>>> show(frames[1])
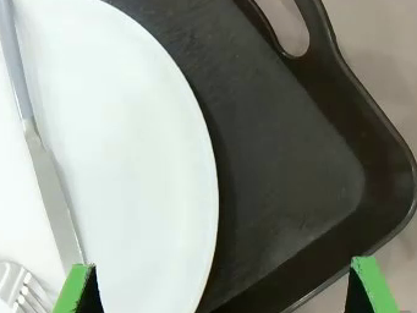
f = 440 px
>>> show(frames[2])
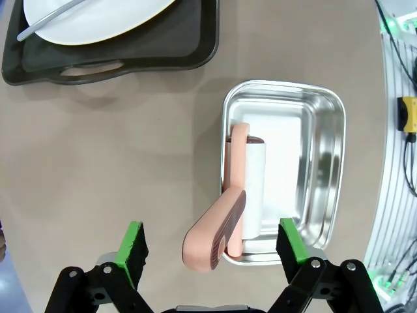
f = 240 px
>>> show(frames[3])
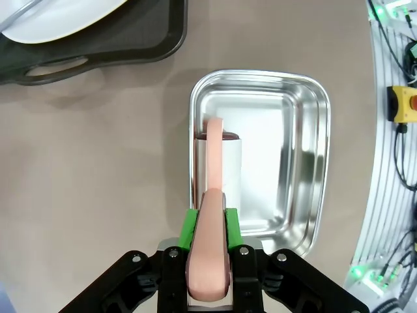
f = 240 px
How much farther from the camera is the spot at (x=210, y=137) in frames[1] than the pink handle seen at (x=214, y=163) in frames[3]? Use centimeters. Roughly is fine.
7 cm
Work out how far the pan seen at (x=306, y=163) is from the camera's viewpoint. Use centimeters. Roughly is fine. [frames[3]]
Around 24 cm
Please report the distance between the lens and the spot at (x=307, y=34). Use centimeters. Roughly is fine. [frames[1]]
Around 24 cm
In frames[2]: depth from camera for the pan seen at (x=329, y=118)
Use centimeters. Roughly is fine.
Around 23 cm
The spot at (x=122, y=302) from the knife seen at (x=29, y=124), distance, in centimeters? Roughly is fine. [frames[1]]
Around 11 cm
